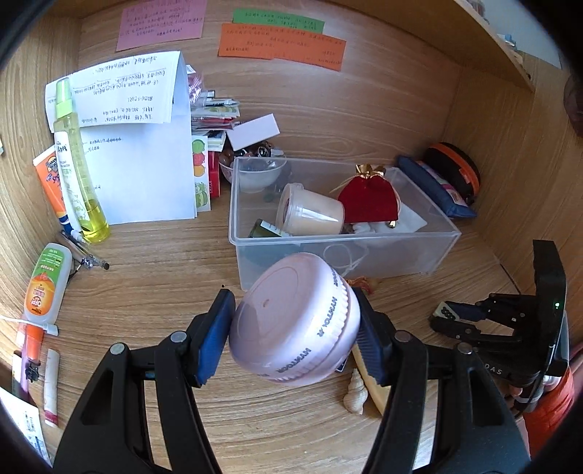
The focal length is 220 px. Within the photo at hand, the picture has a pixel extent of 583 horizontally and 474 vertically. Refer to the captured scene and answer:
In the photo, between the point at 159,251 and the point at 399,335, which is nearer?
the point at 399,335

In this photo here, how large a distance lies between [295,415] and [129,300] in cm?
19.2

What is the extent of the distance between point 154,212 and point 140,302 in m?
0.136

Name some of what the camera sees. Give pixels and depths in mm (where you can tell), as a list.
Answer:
- round pink jar (292, 321): 75 mm
- clear plastic box (343, 239)
- seashell (355, 392): 142 mm
- yellow spray bottle (79, 164)

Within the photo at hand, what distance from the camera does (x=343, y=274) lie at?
22.9 cm

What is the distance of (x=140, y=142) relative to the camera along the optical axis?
204 millimetres

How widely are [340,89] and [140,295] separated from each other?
438 mm

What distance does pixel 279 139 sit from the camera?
38.2cm

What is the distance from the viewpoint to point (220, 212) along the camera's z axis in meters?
0.308

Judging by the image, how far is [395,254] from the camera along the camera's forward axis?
0.722 ft

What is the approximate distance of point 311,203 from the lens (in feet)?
0.798

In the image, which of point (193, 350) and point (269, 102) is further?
point (269, 102)

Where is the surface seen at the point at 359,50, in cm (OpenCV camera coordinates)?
(12.3, -33.5, 28.8)

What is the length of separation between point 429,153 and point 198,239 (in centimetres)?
51.0

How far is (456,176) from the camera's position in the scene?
364 mm

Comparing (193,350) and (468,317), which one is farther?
(468,317)

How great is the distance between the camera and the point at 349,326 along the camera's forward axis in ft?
0.271

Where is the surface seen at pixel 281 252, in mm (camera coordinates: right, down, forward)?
(-8, 13, 182)
